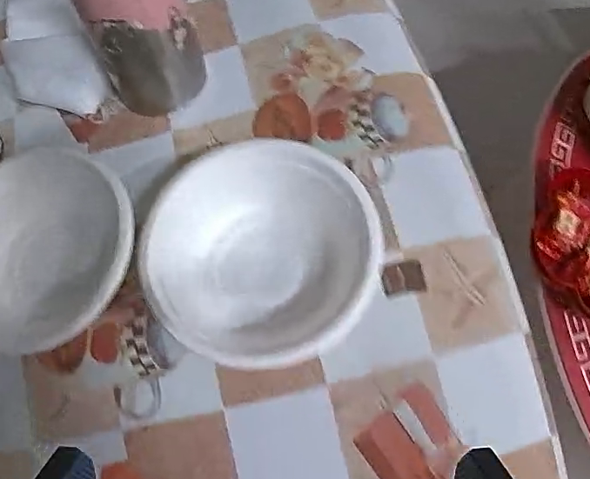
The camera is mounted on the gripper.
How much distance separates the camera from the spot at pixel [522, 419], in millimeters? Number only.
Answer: 273
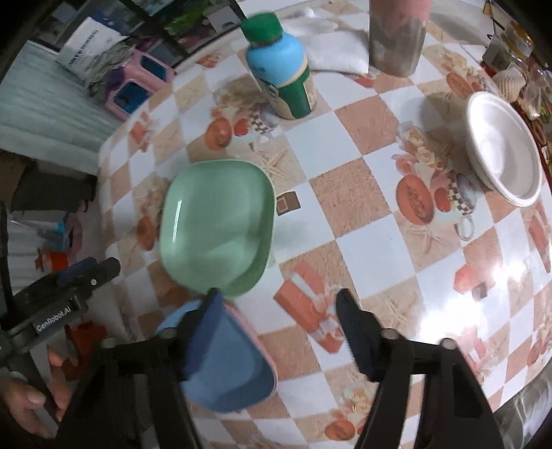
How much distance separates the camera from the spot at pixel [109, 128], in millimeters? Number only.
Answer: 768
